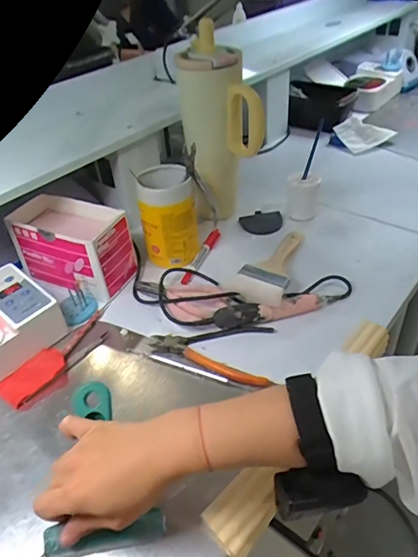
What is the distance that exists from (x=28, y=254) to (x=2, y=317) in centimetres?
13.1

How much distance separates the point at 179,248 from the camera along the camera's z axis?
638 millimetres

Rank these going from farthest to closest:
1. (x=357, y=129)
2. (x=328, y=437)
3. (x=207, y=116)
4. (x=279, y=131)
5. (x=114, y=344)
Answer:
(x=279, y=131) → (x=357, y=129) → (x=207, y=116) → (x=114, y=344) → (x=328, y=437)

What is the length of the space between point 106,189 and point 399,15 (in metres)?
0.88

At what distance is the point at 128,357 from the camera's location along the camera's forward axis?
0.53 meters

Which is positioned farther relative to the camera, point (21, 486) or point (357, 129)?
point (357, 129)

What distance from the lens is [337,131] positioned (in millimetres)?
901

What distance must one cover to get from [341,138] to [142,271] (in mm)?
511

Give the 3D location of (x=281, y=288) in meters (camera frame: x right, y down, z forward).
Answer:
(0.094, 0.013, 0.569)

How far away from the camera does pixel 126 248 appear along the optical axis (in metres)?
0.62

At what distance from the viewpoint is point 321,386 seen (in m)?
0.33

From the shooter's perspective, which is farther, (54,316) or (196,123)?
(196,123)

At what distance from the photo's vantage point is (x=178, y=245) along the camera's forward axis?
0.63 meters

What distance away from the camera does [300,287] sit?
1.993ft

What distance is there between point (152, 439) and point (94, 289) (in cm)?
31.0

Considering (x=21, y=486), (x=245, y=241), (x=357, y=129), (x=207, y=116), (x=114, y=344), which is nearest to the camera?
(x=21, y=486)

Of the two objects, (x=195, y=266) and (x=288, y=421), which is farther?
(x=195, y=266)

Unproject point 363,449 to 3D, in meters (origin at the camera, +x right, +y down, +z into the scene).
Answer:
(0.108, 0.120, 0.308)

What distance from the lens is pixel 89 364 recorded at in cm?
52.9

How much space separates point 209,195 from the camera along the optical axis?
612 mm

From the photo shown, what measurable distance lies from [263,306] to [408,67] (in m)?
0.81

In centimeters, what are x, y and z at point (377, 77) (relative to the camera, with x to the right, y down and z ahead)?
(38.9, -46.6, 102.0)

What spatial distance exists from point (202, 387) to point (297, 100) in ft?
2.44
